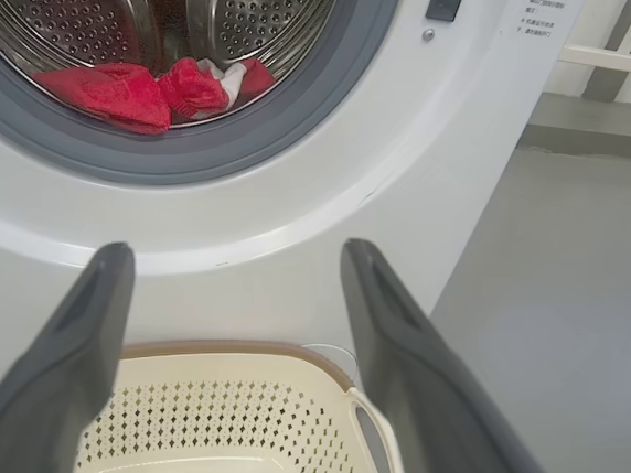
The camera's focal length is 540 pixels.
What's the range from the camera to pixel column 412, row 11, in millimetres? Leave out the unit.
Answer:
360
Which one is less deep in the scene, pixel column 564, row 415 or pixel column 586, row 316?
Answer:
pixel column 564, row 415
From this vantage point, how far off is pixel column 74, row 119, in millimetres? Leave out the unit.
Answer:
387
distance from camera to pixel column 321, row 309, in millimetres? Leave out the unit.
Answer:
500
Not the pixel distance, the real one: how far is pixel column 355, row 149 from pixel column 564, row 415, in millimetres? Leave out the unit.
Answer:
577
